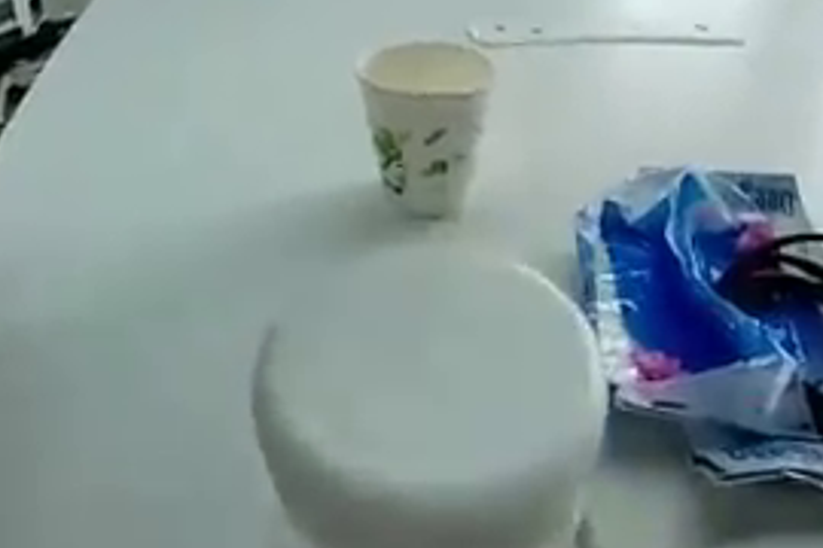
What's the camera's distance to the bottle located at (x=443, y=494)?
5.0cm

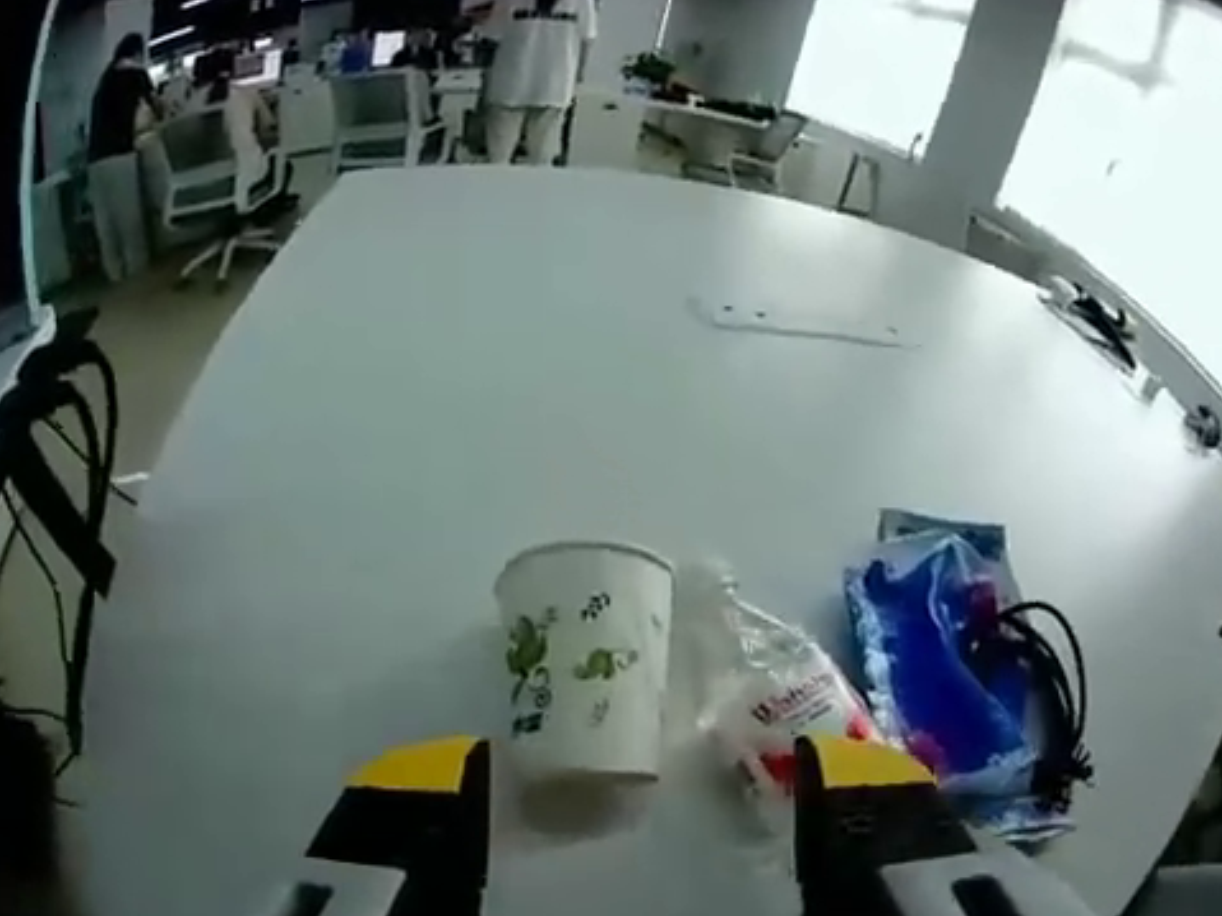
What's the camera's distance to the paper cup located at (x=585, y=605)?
17.8cm

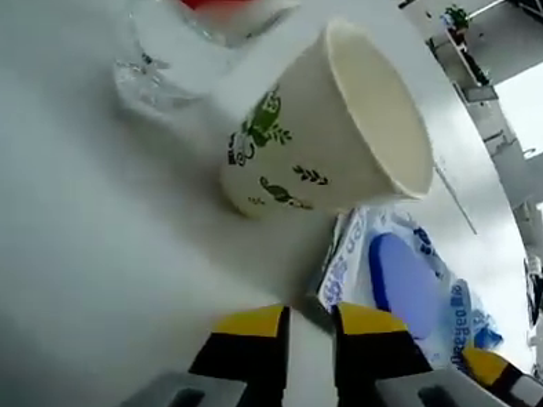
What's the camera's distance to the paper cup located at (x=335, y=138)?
8.3cm

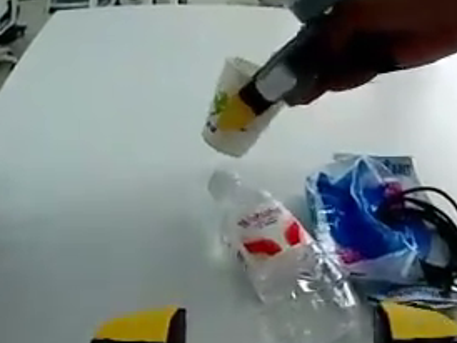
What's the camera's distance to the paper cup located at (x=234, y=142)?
30.7cm

